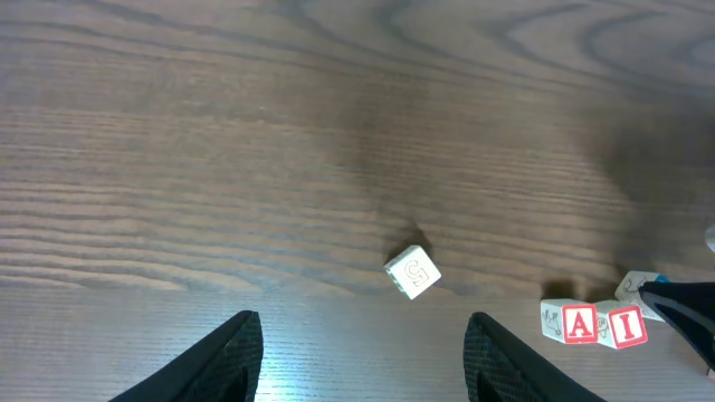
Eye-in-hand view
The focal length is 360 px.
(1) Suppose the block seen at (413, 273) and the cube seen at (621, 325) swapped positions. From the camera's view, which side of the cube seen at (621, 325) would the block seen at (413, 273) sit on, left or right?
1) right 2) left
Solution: 1
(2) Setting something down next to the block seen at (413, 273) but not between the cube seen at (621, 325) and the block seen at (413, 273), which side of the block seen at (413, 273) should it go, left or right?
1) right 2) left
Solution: 2
